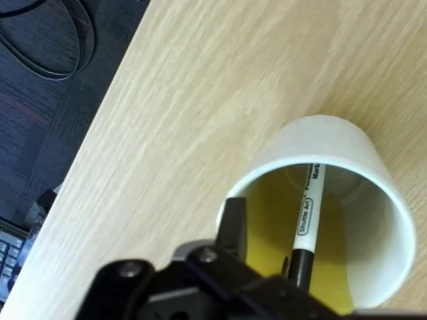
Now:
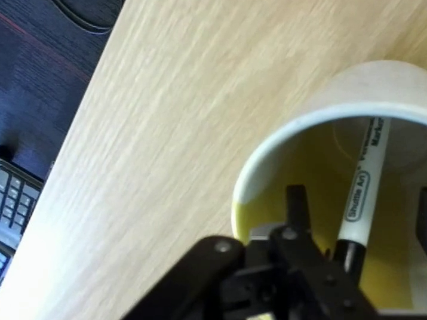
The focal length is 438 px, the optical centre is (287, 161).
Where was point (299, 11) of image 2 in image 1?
[252, 81]
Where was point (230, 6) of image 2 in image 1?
[199, 78]
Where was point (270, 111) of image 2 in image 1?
[235, 155]
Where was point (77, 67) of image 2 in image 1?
[36, 113]
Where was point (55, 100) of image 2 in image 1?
[14, 145]
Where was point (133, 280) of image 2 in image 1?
hidden
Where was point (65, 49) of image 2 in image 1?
[24, 96]
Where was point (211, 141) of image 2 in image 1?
[188, 182]
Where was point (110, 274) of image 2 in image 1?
hidden
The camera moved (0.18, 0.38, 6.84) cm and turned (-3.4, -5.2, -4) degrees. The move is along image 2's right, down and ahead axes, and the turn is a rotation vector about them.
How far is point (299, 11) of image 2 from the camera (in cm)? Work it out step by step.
Match in image 1: (252, 81)
Lens distortion: small
Without the rotation = (252, 81) rotated by (3.4, 5.2, 4) degrees = (298, 53)
Shift in y = 53 - 11 = 42 px
Pixels from centre = 53 - 161 = -108 px
Depth = (focal length · move down - pixels from centre · move ahead) / shift = (438 · 0.38 - (-108) · 6.84) / 42 = (166.44 - (-738.72)) / 42 = 905.16 / 42 = 21.6 cm
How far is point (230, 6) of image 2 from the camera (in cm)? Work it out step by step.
Match in image 1: (199, 78)
Lens distortion: small
Without the rotation = (199, 78) rotated by (3.4, 5.2, 4) degrees = (246, 47)
Shift in y = 47 - 6 = 41 px
Pixels from centre = 47 - 161 = -114 px
Depth = (focal length · move down - pixels from centre · move ahead) / shift = (438 · 0.38 - (-114) · 6.84) / 41 = (166.44 - (-779.76)) / 41 = 946.2 / 41 = 23.1 cm
